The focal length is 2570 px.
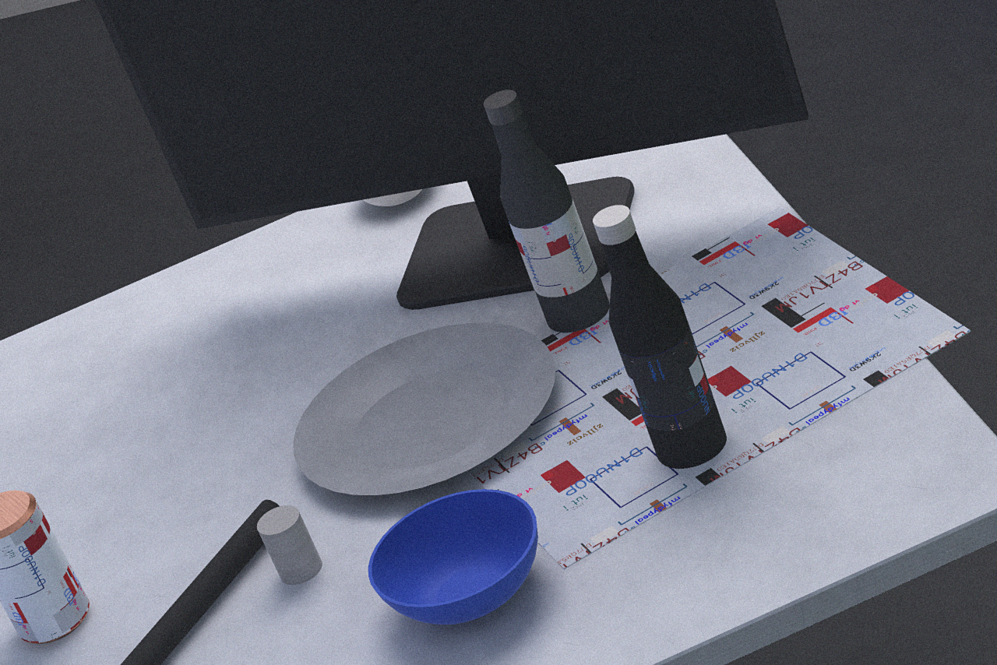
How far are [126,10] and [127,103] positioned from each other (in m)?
2.494

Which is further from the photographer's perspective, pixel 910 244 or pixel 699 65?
pixel 910 244

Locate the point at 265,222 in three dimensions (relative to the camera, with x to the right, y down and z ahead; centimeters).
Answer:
(-38.8, -18.4, 429.8)

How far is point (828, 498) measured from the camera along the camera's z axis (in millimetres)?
2012

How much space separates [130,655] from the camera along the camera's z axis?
82.40 inches

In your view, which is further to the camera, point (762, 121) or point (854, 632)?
point (854, 632)

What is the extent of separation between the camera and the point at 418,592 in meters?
2.066

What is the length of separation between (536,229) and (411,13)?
244mm

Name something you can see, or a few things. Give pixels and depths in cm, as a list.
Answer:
- monitor (419,111): 240.9 cm
- plate (424,409): 229.2 cm

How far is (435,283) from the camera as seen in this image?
245.6 centimetres

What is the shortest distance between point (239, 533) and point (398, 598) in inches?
7.96

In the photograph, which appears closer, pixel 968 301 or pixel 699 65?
pixel 699 65

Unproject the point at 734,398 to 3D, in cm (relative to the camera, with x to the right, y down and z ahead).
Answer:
(19.8, 5.5, 216.1)

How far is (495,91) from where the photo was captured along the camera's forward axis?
93.69 inches

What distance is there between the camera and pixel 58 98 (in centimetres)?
499.2

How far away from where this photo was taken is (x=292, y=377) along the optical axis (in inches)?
95.21

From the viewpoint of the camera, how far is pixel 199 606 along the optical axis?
2134 mm

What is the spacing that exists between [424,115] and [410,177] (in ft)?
0.236
